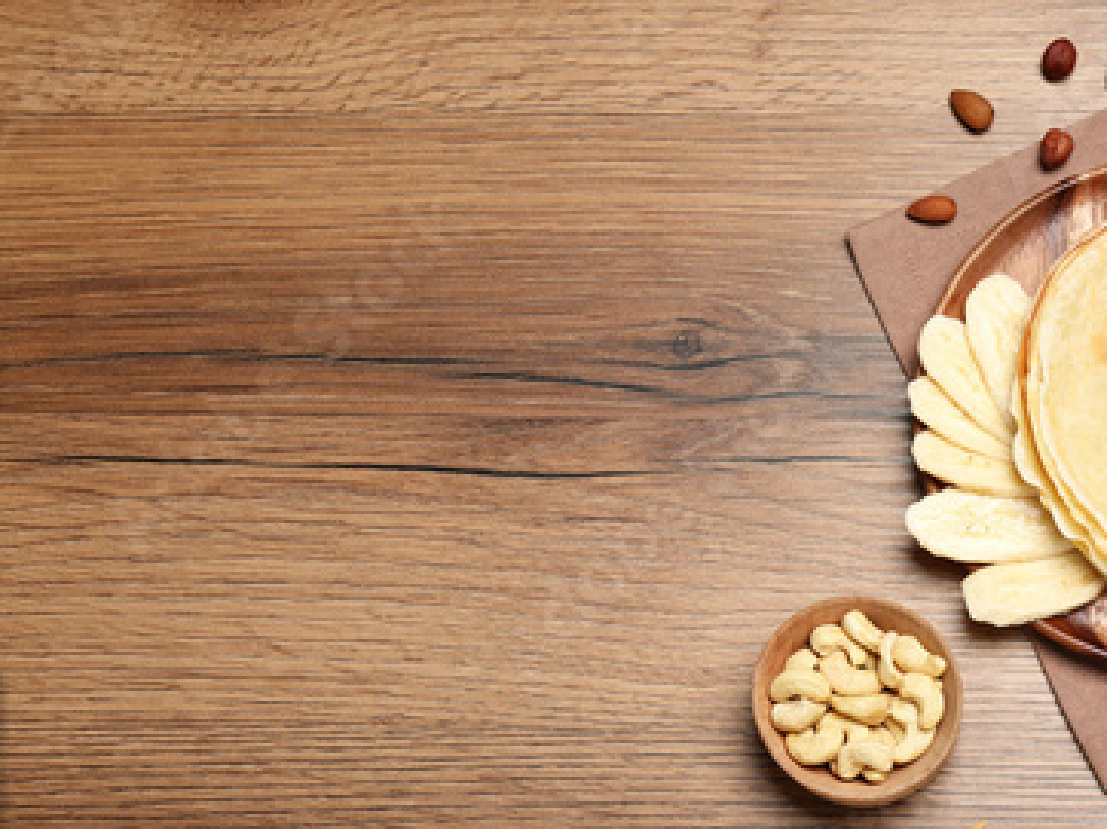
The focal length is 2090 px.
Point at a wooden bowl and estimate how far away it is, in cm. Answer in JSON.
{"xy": [824, 775], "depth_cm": 96.9}
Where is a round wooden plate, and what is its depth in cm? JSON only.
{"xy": [1035, 261], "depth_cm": 100.6}
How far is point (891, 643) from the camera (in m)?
0.963
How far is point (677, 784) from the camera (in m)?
1.008
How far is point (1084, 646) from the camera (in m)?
0.971
